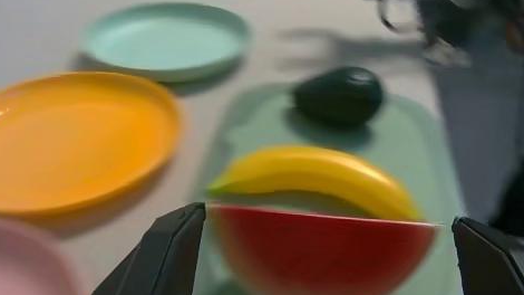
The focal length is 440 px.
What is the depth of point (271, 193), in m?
0.35
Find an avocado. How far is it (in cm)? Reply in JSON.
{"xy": [342, 97], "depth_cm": 39.8}
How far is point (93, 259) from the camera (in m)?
0.30
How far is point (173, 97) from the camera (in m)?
0.42
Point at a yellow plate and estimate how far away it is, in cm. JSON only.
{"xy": [52, 144], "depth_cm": 38.3}
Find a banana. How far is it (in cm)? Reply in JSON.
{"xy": [281, 168], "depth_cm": 34.0}
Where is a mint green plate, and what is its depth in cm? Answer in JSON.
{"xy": [156, 41], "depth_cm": 53.8}
